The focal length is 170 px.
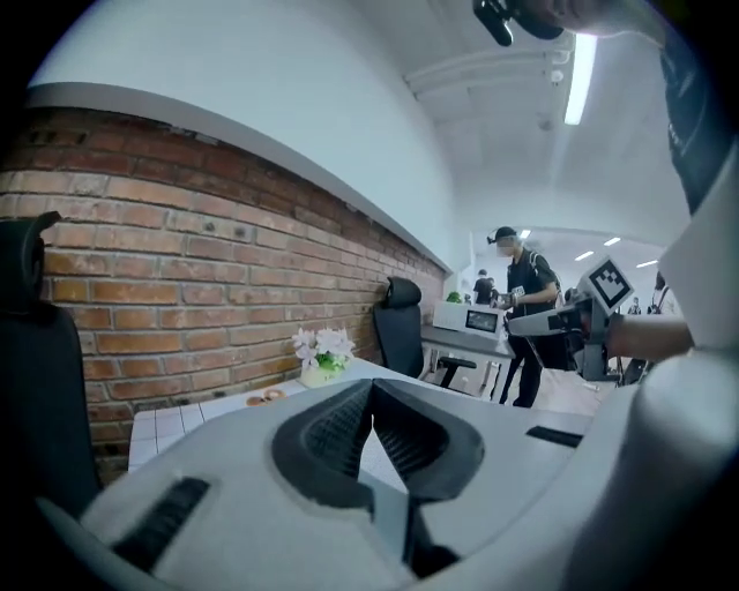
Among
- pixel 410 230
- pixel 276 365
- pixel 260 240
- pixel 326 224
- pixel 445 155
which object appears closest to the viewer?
pixel 260 240

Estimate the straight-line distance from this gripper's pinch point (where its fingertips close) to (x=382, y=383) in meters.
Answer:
0.013

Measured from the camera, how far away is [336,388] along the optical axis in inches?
3.66

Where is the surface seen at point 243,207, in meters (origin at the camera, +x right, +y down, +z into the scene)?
(-0.361, -0.253, 0.412)

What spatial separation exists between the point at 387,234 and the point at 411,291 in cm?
39.0

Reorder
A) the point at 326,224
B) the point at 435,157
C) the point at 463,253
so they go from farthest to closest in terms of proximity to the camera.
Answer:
the point at 463,253, the point at 435,157, the point at 326,224

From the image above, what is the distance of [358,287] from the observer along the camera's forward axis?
0.875m

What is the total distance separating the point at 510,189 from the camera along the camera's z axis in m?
1.855

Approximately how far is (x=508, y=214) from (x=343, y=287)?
2642 mm

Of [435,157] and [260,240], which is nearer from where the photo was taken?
[260,240]

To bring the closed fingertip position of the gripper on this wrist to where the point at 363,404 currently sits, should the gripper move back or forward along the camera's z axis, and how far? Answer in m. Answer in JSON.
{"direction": "back", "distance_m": 0.018}

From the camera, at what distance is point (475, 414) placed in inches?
2.37

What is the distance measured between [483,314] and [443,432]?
64.29 inches

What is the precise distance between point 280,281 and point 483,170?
124.81 inches

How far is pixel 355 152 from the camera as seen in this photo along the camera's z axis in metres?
0.561

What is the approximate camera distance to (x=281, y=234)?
20.70 inches

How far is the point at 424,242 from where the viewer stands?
1.237m

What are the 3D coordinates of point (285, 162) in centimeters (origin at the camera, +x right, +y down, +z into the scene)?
(-24.5, -39.7, 42.0)

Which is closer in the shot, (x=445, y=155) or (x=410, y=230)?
(x=410, y=230)

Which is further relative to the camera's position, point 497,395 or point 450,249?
point 450,249

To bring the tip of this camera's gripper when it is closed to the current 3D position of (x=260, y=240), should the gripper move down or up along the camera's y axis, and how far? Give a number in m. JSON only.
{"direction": "up", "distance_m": 0.218}

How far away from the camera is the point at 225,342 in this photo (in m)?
0.404

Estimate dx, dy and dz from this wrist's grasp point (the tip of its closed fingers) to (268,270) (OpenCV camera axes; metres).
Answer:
(-0.320, -0.127, 0.394)

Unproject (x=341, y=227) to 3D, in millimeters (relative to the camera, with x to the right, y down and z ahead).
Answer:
(-117, -297, 746)

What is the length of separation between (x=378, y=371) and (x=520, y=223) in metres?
2.719

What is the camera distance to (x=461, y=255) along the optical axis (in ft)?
7.918

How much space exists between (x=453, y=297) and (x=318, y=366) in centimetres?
161.9
